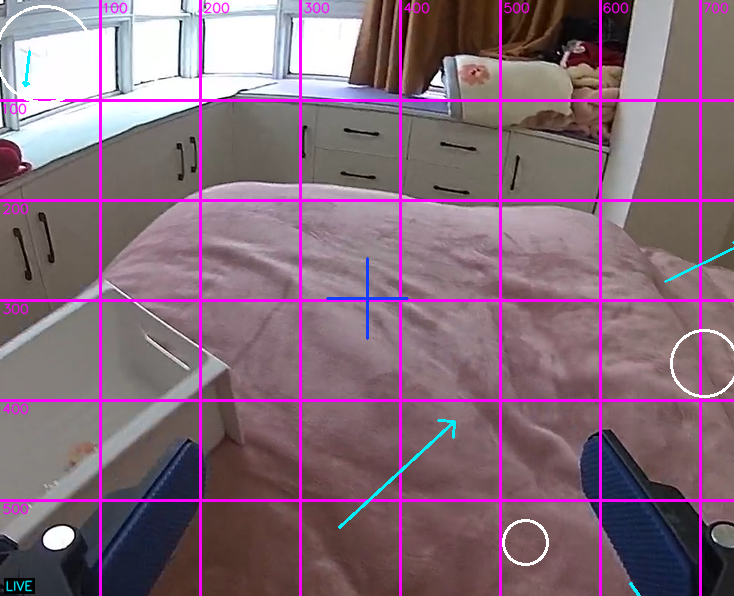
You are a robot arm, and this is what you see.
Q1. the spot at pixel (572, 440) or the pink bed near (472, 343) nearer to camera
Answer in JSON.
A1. {"result": "spot at pixel (572, 440)"}

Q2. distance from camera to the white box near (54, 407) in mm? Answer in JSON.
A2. {"result_mm": 379}

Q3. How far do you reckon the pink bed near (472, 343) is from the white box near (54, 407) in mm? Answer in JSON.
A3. {"result_mm": 459}

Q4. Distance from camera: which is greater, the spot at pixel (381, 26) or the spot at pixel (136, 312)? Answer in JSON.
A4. {"result": "spot at pixel (381, 26)"}

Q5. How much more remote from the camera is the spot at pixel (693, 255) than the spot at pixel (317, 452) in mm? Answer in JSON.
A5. {"result_mm": 850}

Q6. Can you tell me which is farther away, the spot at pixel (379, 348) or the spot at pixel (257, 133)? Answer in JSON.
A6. {"result": "spot at pixel (257, 133)"}

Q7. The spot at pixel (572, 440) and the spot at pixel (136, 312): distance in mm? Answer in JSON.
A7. {"result_mm": 426}

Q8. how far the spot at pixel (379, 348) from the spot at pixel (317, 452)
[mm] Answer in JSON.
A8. {"result_mm": 152}

